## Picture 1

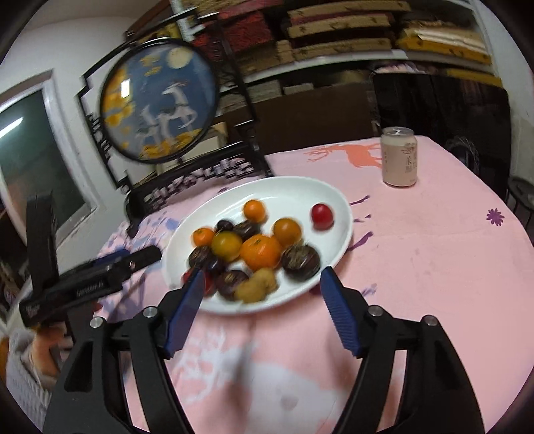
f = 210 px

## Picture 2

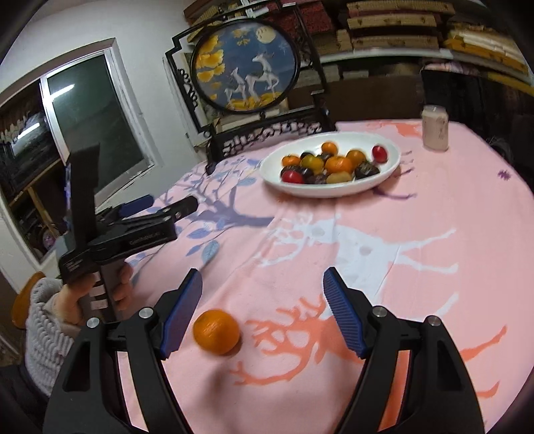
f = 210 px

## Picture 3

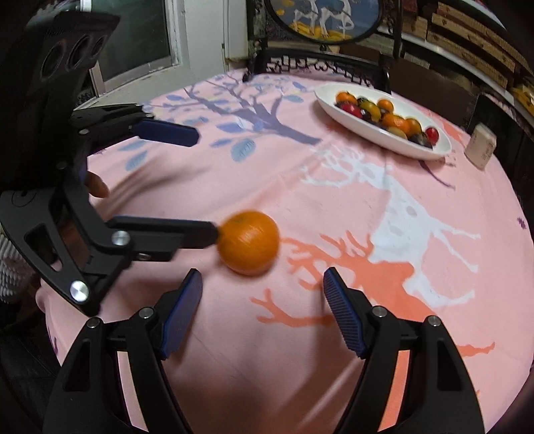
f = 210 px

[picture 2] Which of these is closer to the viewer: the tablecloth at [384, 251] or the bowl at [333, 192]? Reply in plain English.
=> That's the tablecloth.
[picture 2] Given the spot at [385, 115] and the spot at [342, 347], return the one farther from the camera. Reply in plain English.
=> That's the spot at [385, 115].
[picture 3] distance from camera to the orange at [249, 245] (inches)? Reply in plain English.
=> Estimated at 4.5 in.
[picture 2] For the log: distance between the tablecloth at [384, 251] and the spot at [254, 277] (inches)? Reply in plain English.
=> 5.5 in or so.
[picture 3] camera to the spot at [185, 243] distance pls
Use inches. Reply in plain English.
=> About 3.7 in.
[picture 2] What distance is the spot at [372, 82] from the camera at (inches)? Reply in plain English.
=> Somewhere near 33.0 in.
